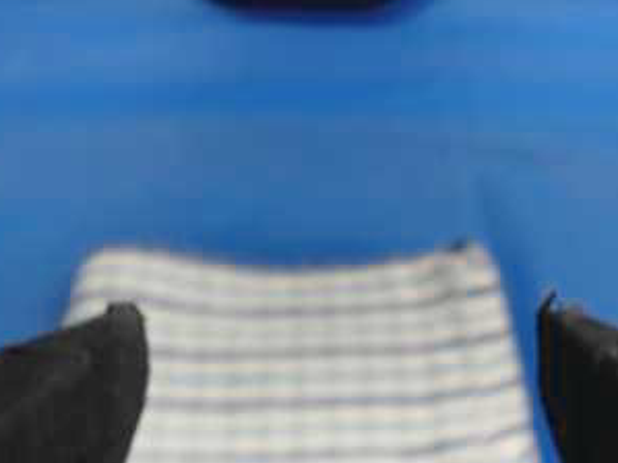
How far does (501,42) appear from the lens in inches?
28.92

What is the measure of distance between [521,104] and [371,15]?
0.119m

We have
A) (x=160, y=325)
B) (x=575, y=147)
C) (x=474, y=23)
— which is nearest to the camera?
(x=160, y=325)

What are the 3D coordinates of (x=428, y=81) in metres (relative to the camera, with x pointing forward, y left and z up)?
(0.703, -0.064, 0.080)

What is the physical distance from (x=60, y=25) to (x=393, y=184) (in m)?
0.235

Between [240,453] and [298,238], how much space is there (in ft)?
0.456

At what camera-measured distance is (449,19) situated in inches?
29.68

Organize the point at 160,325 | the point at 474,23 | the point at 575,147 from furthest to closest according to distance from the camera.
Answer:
the point at 474,23 > the point at 575,147 > the point at 160,325

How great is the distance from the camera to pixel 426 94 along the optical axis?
0.694m

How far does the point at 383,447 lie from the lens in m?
0.489

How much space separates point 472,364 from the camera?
1.704 ft

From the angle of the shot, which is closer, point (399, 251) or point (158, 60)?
point (399, 251)

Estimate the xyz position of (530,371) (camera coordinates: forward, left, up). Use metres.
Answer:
(0.527, -0.089, -0.056)

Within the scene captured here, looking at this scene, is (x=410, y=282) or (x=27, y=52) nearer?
(x=410, y=282)

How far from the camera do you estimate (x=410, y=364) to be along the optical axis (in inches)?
20.62

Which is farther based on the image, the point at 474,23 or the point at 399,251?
the point at 474,23

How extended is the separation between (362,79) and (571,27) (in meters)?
0.131

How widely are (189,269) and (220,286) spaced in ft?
0.051

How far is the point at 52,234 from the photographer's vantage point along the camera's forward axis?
1.971 feet

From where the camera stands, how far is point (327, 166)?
64.4cm

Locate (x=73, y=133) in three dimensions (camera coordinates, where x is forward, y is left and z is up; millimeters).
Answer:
(664, 118, 49)

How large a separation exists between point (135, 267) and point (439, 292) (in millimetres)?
128

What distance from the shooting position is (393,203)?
61.9 cm
